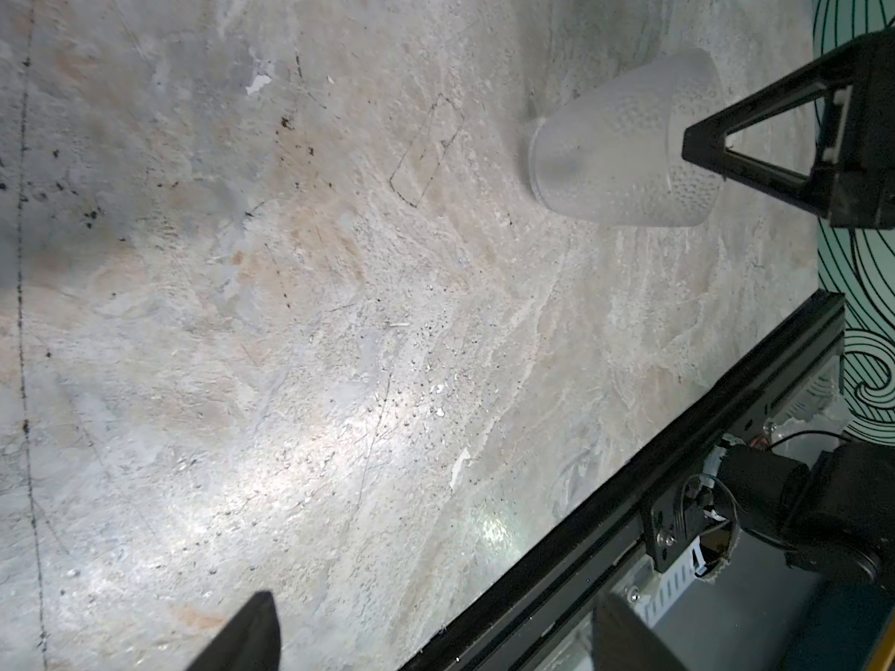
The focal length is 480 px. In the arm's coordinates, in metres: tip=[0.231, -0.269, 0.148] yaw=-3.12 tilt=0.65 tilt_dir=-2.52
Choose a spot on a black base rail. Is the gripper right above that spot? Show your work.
Black base rail: pixel (580, 520)
Going straight down, the gripper lands at: (255, 430)
Error right in the picture ~ 0.230 m
Error up in the picture ~ -0.103 m
Picture right, in the arm's axes = (cos(yaw), sin(yaw)) = (cos(-3.12), sin(-3.12)) = (-1.000, -0.022)
Picture up, in the arm's axes = (-sin(yaw), cos(yaw)) = (0.022, -1.000)
Move = error right * picture right + error up * picture up = 0.230 * (-1.000, -0.022) + (-0.103) * (0.022, -1.000) = (-0.232, 0.098) m
New position = tip + move = (0.231, -0.269) + (-0.232, 0.098) = (-0.001, -0.171) m
Length of the move = sqrt((-0.232)**2 + 0.098**2) = 0.252 m
Lined up (within 0.02 m)? 0.252 >= 0.02, so no
